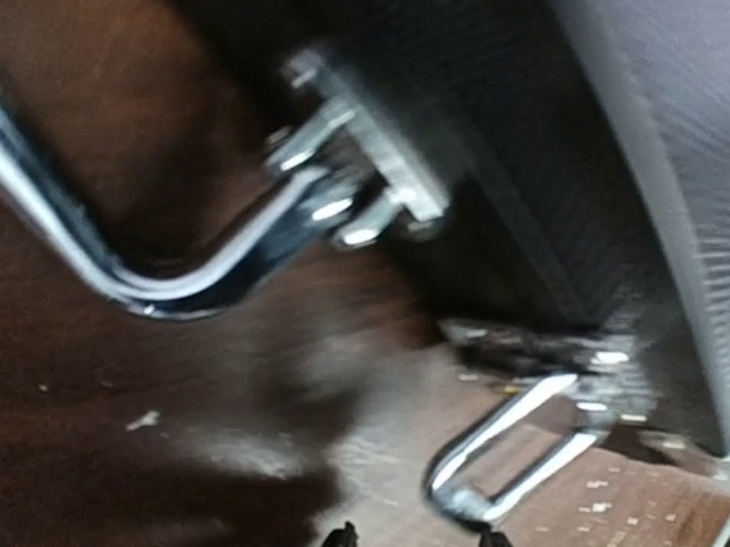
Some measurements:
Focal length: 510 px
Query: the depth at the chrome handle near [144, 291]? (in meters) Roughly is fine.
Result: 0.07 meters
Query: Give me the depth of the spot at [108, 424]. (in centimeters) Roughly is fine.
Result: 7 centimeters
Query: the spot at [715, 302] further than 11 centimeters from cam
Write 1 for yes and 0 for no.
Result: 0
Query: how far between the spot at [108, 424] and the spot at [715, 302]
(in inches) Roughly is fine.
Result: 4 inches
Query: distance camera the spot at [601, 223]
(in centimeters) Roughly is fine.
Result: 6 centimeters
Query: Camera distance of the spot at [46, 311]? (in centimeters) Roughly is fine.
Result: 7 centimeters
